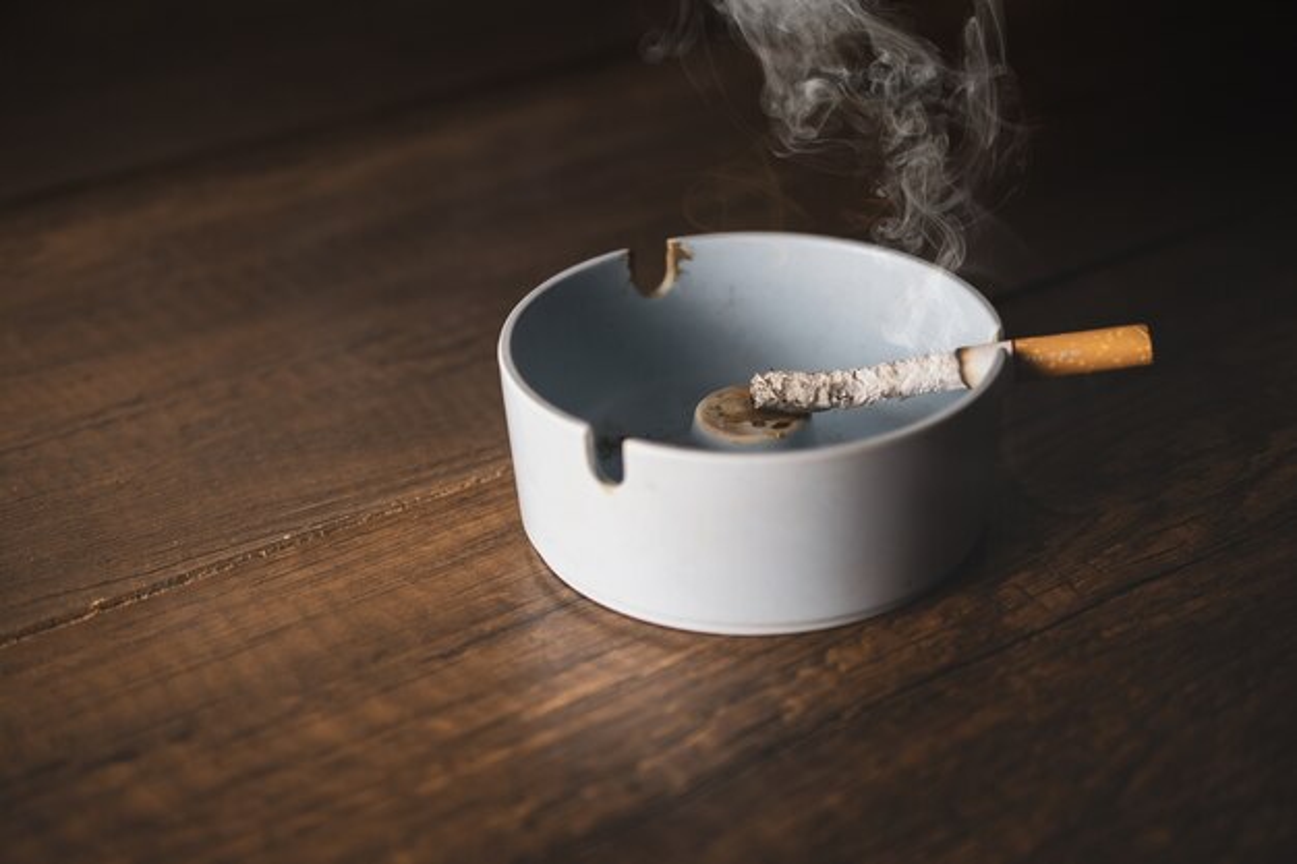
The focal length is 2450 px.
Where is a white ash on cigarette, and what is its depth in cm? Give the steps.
Location: (856, 384)
Edges: (753, 396), (958, 373)
Size in pixels = √((958 − 753)² + (396 − 373)²) = 206 px
True size ≈ 4.2 cm
Depth = focal length × true size / size in pixels = 2450 × 4.2 / 206 = 50.0 cm
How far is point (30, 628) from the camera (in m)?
0.498
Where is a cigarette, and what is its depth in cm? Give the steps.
Location: (954, 369)
Edges: (755, 398), (1148, 340)
Size in pixels = √((1148 − 755)² + (398 − 340)²) = 397 px
True size ≈ 8.0 cm
Depth = focal length × true size / size in pixels = 2450 × 8.0 / 397 = 49.4 cm
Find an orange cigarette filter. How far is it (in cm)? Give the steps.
Location: (1084, 351)
Edges: (1014, 359), (1150, 344)
Size in pixels = √((1150 − 1014)² + (359 − 344)²) = 137 px
True size ≈ 2.7 cm
Depth = focal length × true size / size in pixels = 2450 × 2.7 / 137 = 48.3 cm
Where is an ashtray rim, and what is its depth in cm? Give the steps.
Location: (755, 454)
Edges: (498, 359), (1003, 367)
Size in pixels = √((1003 − 498)² + (367 − 359)²) = 505 px
True size ≈ 9.6 cm
Depth = focal length × true size / size in pixels = 2450 × 9.6 / 505 = 46.6 cm
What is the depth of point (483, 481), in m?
0.541
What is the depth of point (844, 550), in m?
0.463
